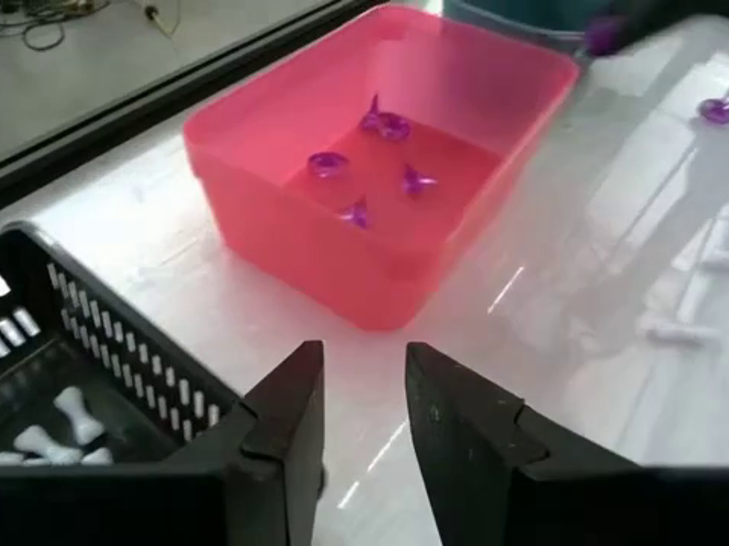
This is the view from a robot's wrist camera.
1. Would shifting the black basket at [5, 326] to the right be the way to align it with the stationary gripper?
Yep.
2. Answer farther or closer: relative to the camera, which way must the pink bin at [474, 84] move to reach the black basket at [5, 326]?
closer
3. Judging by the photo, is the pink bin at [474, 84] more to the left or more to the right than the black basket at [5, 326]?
right
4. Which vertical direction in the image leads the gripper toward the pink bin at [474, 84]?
up
